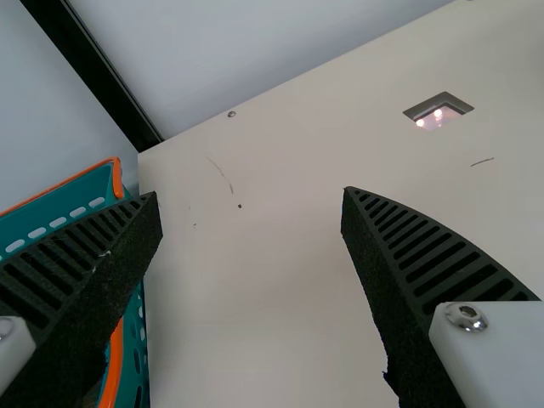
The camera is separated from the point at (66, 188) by 483 millimetres.
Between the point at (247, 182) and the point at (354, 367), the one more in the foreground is the point at (354, 367).
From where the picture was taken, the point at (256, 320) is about 295 millimetres away.
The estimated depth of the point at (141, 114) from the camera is 525 millimetres.
